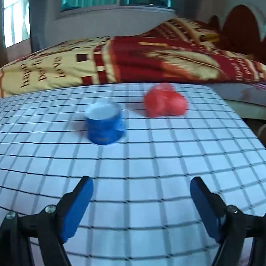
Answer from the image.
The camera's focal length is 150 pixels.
Q: How far does the camera sit from the bed @ <144, 59>, in centimetres?
A: 49.9
Q: How far is the spot at pixel <70, 93> from me, looking through this camera, in centimetres?
A: 44.9
Q: Identify the one closer to the camera: the spot at pixel <49, 100> or the spot at pixel <93, 86>.
A: spot at pixel <49, 100>
Q: Find the depth of the spot at pixel <85, 220>. Measure in centimetres.
A: 16.0
Q: From the camera's point of view, is the spot at pixel <103, 39> more than 80 cm away?
A: yes
Q: Distance of the spot at pixel <83, 19> from the lens, in centimetres?
A: 143.1
Q: The spot at pixel <191, 49> is how far from the camera, in centimetres?
A: 68.3
